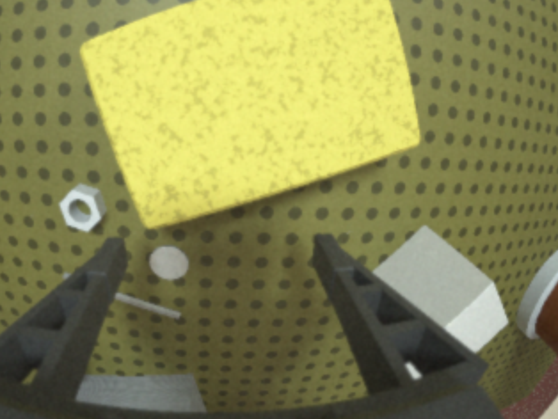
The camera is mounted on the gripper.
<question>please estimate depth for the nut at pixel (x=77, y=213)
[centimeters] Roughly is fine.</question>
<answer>~15 centimeters</answer>
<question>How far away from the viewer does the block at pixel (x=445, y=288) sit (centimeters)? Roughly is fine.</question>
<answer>~15 centimeters</answer>
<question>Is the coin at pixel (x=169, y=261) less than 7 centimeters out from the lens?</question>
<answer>nope</answer>
